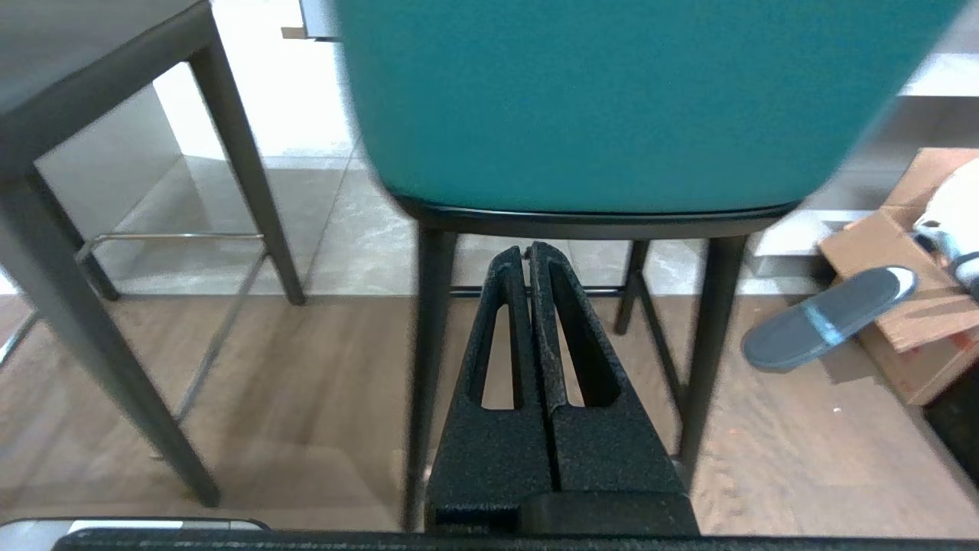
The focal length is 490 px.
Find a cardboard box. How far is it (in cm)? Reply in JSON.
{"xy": [910, 306], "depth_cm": 81.5}
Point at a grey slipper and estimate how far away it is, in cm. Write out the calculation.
Location: (826, 317)
Endpoints: (818, 293), (843, 342)
Apparent size = √((843 - 818)² + (342 - 293)²) = 55 px
Real size ≈ 9.9 cm
Depth = focal length · real size / apparent size = 490 · 9.9 / 55 = 88.2 cm
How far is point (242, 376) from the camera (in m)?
0.889
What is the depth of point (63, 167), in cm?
103.9
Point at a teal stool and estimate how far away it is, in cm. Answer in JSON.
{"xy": [612, 100], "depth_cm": 26.9}
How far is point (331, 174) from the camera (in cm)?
139.2
